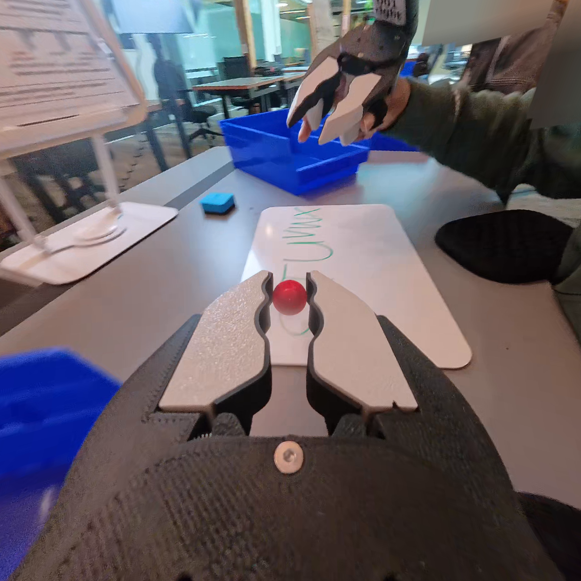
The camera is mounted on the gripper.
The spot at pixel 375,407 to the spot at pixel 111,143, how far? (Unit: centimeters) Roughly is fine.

Straight line: 540 cm.

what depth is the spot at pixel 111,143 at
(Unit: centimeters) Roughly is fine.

It's roughly 393 cm from the lens.

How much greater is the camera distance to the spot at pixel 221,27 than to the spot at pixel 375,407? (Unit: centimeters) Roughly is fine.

Estimated 463 cm.

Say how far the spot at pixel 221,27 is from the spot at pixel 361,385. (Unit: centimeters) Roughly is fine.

I get 701 cm.

